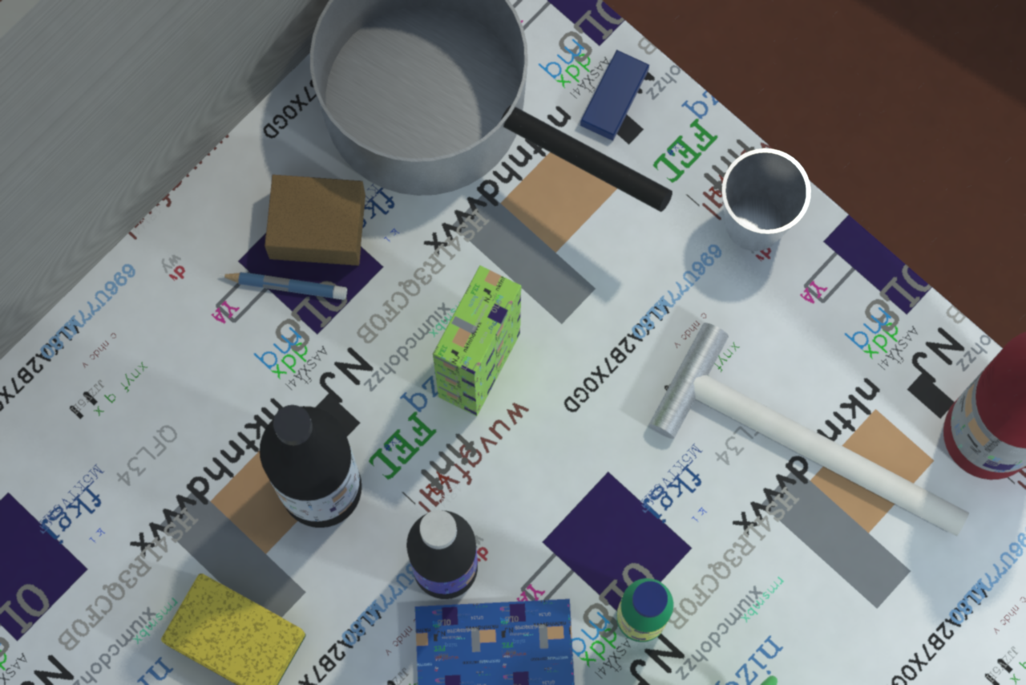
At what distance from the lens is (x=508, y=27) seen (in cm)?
220.7

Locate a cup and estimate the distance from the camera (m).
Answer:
(763, 197), 2.232 m

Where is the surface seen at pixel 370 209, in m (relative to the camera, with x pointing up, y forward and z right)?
(0.126, 2.233, -0.136)

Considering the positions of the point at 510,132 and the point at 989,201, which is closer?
the point at 510,132

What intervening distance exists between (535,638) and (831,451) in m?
0.321

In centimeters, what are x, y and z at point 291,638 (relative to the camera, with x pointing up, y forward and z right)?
(-26.6, 210.5, -19.9)

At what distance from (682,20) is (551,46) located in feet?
3.302

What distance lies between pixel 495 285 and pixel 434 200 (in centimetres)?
23.1

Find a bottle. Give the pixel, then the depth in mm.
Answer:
(644, 610), 2008 mm

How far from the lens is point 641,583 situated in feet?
6.605

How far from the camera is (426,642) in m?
2.128

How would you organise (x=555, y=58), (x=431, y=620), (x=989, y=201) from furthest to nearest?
(x=989, y=201)
(x=555, y=58)
(x=431, y=620)

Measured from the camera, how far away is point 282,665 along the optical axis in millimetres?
2100

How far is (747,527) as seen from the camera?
7.096 feet

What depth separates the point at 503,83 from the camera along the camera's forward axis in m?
2.258

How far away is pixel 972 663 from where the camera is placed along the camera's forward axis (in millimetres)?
2134

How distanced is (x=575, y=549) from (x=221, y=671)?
1.115 feet

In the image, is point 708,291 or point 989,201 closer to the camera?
point 708,291

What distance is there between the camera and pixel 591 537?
216.0 cm
